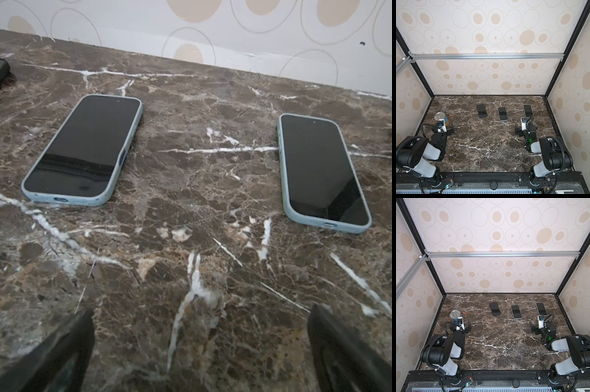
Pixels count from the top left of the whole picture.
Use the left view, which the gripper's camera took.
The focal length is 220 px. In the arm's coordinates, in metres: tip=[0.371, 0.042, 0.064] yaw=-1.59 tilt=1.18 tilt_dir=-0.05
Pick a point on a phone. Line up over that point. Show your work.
Phone: pixel (325, 169)
Where the gripper would land: (192, 343)
Offset right in the picture ≈ 0.133 m
Offset up in the picture ≈ 0.141 m
Picture right, in the arm's axes = (cos(yaw), sin(yaw)) = (cos(-1.59), sin(-1.59)) = (-0.019, -1.000)
Picture up, in the arm's axes = (-sin(yaw), cos(yaw)) = (1.000, -0.019)
Move = offset right × picture right + offset up × picture up = 0.133 × (-0.019, -1.000) + 0.141 × (1.000, -0.019) = (0.138, -0.136) m
Target = tip + move = (0.371, 0.042) + (0.138, -0.136) = (0.509, -0.094) m
Length of the move = √(0.138² + (-0.136)²) = 0.194 m
Already lined up (within 0.02 m)? 0.194 ≥ 0.02, so no
